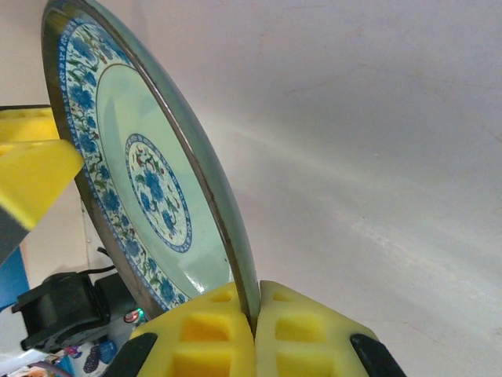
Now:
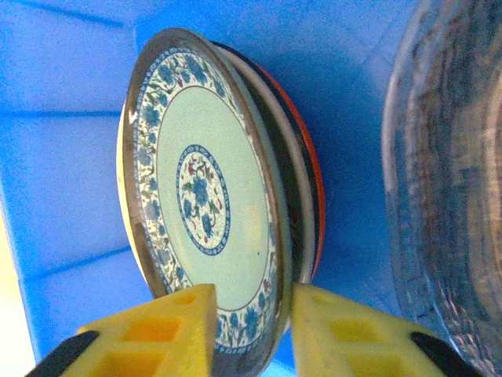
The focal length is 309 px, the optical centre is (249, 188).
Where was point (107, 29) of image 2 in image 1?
out of view
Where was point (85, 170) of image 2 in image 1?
out of view
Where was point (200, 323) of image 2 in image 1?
on the gripper
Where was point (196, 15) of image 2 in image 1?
out of view
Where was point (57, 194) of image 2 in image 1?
out of view
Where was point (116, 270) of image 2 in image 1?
out of view
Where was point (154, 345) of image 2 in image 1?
on the gripper
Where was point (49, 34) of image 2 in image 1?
out of view
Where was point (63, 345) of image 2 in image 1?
on the gripper
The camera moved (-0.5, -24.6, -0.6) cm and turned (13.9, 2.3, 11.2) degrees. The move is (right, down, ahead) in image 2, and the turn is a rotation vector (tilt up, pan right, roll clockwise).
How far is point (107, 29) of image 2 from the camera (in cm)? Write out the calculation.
Same point in image 1: out of view, so can't triangulate
Depth by eye ≈ 19.3 cm
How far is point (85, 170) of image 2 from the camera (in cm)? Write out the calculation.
Same point in image 1: out of view, so can't triangulate
Depth by eye ≈ 19.6 cm
